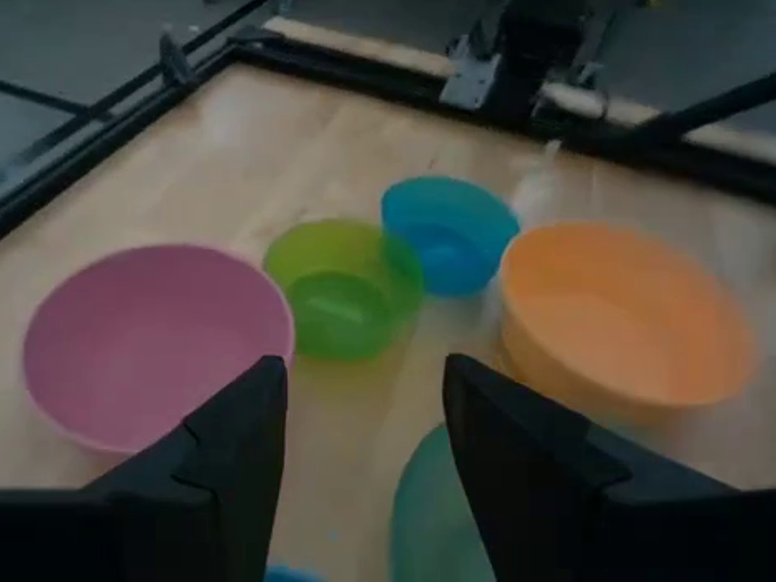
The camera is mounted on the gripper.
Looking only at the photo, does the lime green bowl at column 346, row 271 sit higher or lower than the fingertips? higher
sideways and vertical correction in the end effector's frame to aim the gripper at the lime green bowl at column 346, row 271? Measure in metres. 0.011 metres to the right; 0.088 metres down
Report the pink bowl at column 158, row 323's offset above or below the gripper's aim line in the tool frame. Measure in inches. 3.7 inches down
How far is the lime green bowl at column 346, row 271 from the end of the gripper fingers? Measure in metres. about 0.351 metres
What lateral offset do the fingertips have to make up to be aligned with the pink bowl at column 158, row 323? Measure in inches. 4.8 inches to the left
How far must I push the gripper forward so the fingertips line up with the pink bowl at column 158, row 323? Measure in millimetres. about 241 millimetres
